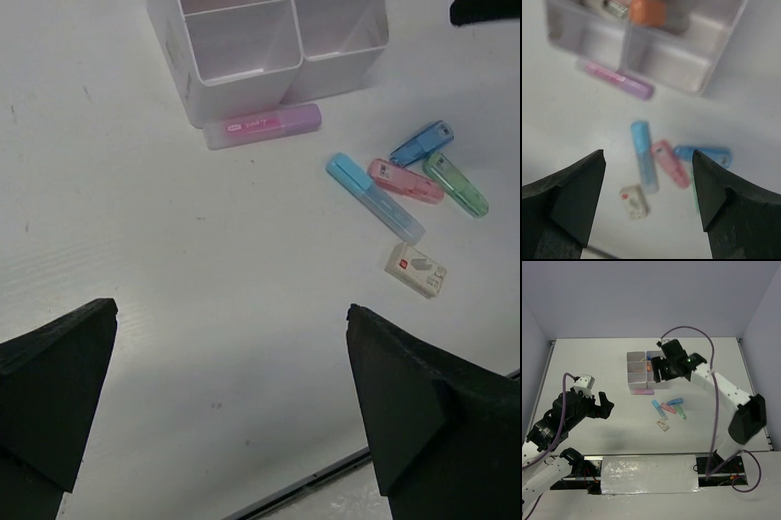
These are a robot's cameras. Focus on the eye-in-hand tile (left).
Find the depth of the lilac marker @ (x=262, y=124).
0.40 metres
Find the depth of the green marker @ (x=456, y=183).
0.44 metres
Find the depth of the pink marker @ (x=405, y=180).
0.43 metres
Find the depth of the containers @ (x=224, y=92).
0.35 metres
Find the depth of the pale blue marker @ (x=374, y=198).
0.41 metres
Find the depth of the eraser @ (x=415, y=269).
0.40 metres
